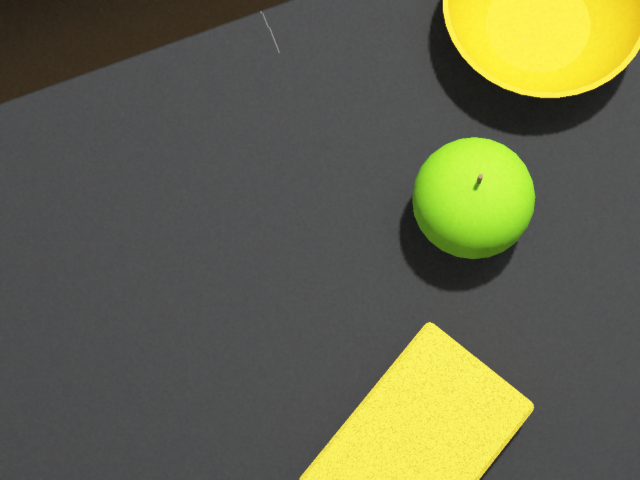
Q1. At what distance from the camera does point x=364, y=403 appear?
(A) 539 mm (B) 193 mm (C) 323 mm (D) 116 mm
A1. A

Q2. How far into the scene is point x=362, y=158, counting from the camera?
(A) 1217 mm (B) 599 mm (C) 145 mm (D) 295 mm
A2. B

Q3. For this image, determine the depth of point x=41, y=419.
(A) 922 mm (B) 571 mm
A3. B

